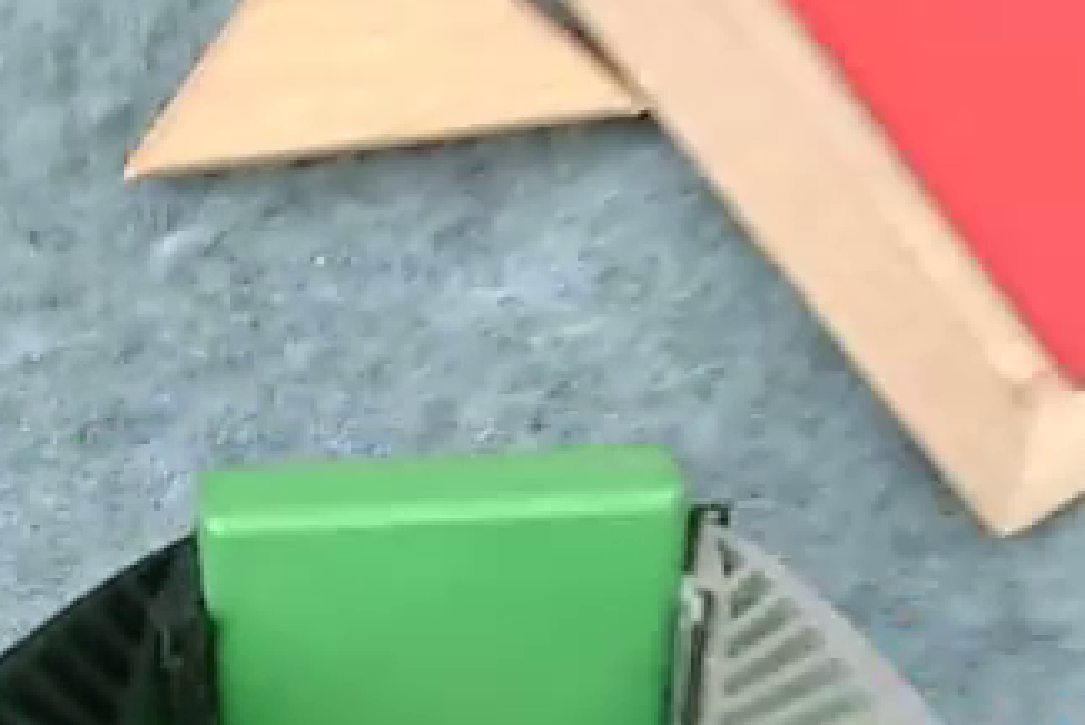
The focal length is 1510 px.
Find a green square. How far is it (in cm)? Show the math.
Pixel: (445, 629)
Endpoints: (218, 680), (668, 655)
Span in pixels = √((668 − 218)² + (680 − 655)²) = 451 px
True span ≈ 3.6 cm
Depth = focal length × true span ÷ span in pixels = 1510 × 3.6 ÷ 451 = 12.1 cm
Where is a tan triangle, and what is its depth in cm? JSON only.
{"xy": [378, 38], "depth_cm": 13.3}
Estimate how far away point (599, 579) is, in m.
0.117
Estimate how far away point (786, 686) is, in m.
0.103
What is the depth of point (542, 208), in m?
0.151
